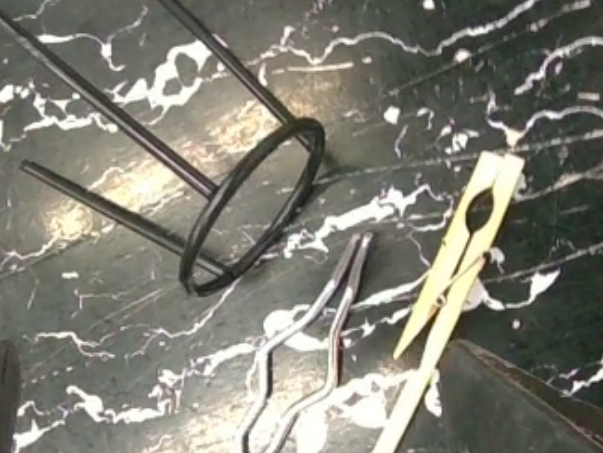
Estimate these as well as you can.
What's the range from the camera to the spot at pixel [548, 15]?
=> Approximately 11.9 inches.
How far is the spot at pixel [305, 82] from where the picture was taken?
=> Approximately 12.7 inches.
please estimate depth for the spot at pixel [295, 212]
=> Approximately 12.5 inches.
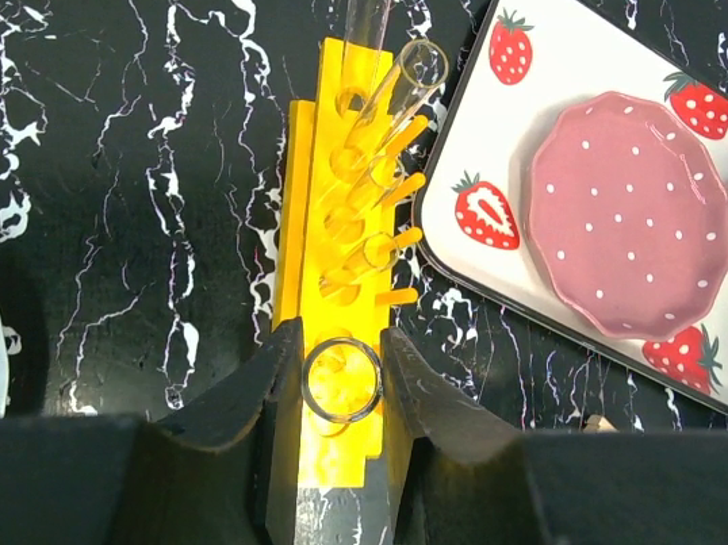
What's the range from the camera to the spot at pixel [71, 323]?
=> Approximately 12.1 inches.
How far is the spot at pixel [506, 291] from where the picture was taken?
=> Approximately 15.2 inches.
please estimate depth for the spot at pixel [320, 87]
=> Approximately 10.9 inches.
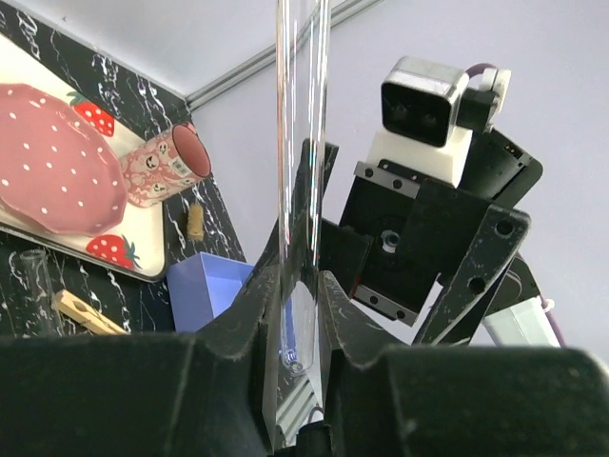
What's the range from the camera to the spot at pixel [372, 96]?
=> Approximately 32.6 inches.
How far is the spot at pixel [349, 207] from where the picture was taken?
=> Approximately 10.0 inches.
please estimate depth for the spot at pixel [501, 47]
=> Approximately 29.7 inches.
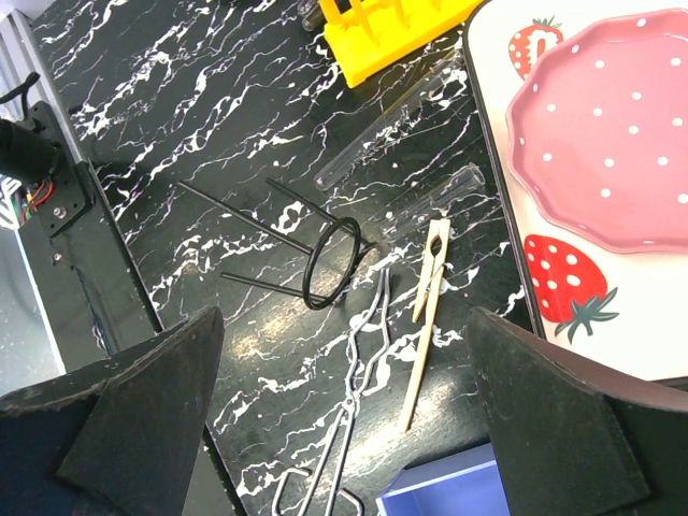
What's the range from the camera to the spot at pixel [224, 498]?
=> Approximately 14.8 inches.
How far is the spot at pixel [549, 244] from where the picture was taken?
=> Approximately 13.2 inches.
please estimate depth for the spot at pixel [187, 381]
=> Approximately 4.5 inches.
